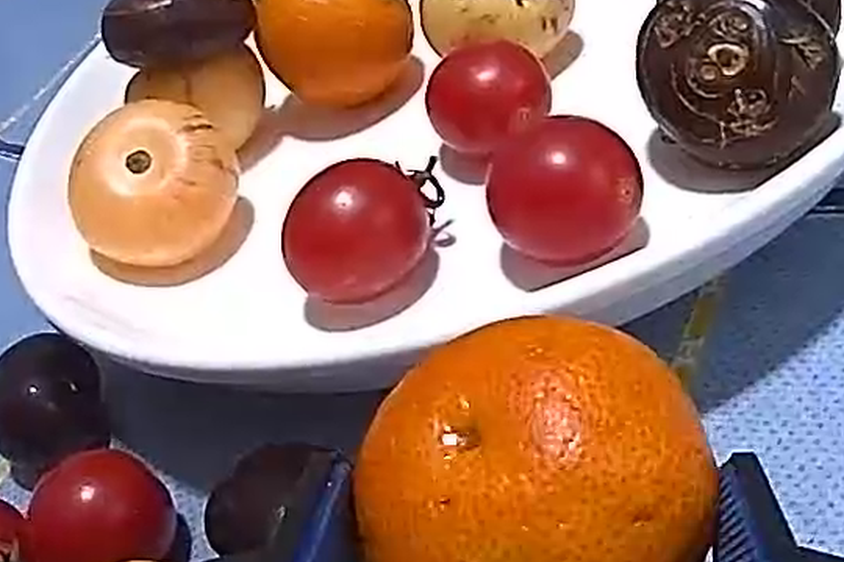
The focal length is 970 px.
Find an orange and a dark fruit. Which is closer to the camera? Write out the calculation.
Orange: pixel (535, 470), depth ≈ 10.6 cm
Dark fruit: pixel (735, 63), depth ≈ 18.9 cm
Depths: 10.6 < 18.9
Closer to the camera: orange
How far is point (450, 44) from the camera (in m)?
0.242
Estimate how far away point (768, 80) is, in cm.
18.6
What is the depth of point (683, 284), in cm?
16.6
